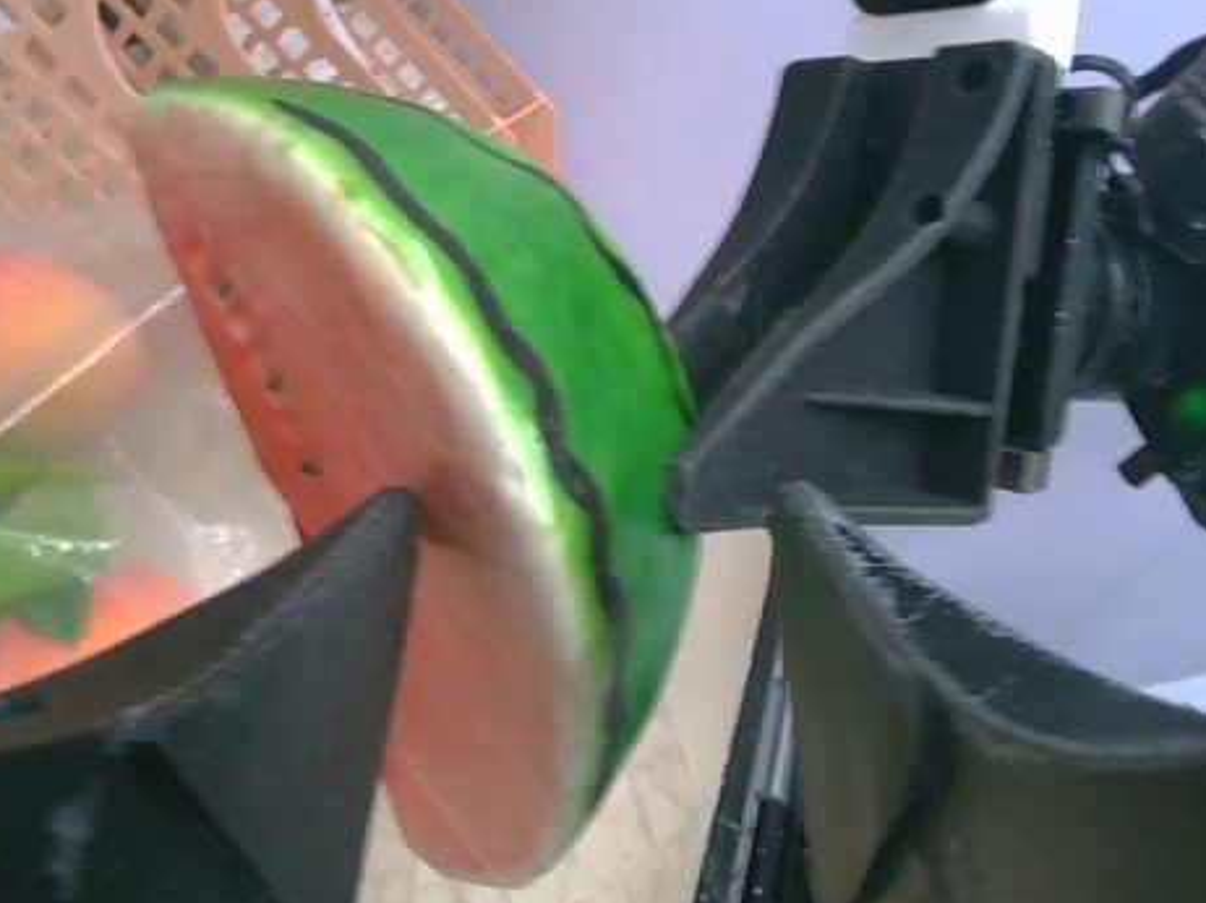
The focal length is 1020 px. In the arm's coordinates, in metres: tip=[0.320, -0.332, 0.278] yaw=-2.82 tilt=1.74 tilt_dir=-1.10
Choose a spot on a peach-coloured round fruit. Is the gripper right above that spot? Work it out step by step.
Peach-coloured round fruit: at (1, 324)
Going straight down, the gripper lands at: (594, 505)
Offset right in the image ≈ -0.092 m
Offset up in the image ≈ 0.156 m
Image right, in the arm's axes = (cos(yaw), sin(yaw)) = (cos(-2.82), sin(-2.82)) = (-0.949, -0.316)
Image up, in the arm's axes = (-sin(yaw), cos(yaw)) = (0.316, -0.949)
Move = offset right · image right + offset up · image up = -0.092 · (-0.949, -0.316) + 0.156 · (0.316, -0.949) = (0.137, -0.119) m
Target = tip + move = (0.320, -0.332) + (0.137, -0.119) = (0.457, -0.451) m
Distance to move = √(0.137² + (-0.119)²) = 0.181 m
Lined up (within 0.02 m)? 0.181 ≥ 0.02, so no
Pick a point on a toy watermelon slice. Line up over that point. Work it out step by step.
Toy watermelon slice: at (424, 324)
Going straight down, the gripper lands at: (594, 505)
Offset right in the image ≈ -0.036 m
Offset up in the image ≈ 0.003 m
Image right, in the arm's axes = (cos(yaw), sin(yaw)) = (cos(-2.82), sin(-2.82)) = (-0.949, -0.316)
Image up, in the arm's axes = (-sin(yaw), cos(yaw)) = (0.316, -0.949)
Move = offset right · image right + offset up · image up = -0.036 · (-0.949, -0.316) + 0.003 · (0.316, -0.949) = (0.035, 0.009) m
Target = tip + move = (0.320, -0.332) + (0.035, 0.009) = (0.355, -0.323) m
Distance to move = √(0.035² + 0.009²) = 0.036 m
Lined up before the move (within 0.02 m)? 0.036 ≥ 0.02, so no
